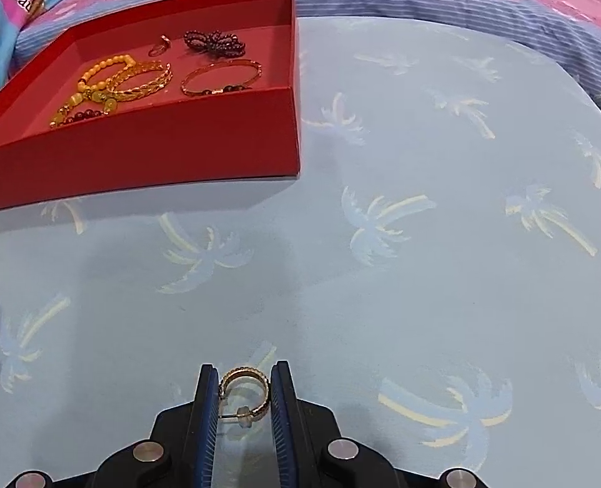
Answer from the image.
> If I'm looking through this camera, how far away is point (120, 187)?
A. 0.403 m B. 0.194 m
B
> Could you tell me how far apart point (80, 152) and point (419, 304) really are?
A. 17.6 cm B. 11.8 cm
A
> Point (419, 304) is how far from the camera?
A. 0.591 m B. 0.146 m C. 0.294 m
B
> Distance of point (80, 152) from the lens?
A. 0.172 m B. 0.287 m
A
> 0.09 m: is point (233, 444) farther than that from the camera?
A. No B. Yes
B
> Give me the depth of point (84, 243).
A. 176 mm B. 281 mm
A
